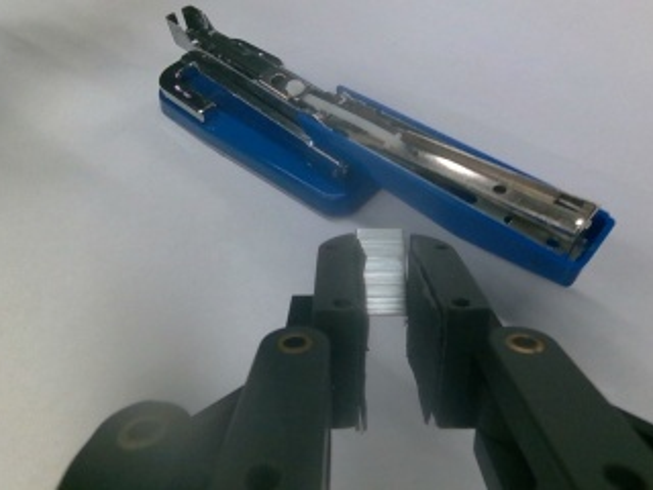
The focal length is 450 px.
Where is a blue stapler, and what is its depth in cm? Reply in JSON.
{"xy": [331, 145], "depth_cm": 17.1}
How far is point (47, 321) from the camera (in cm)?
16.4
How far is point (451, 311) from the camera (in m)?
0.073
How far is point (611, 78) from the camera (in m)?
0.220
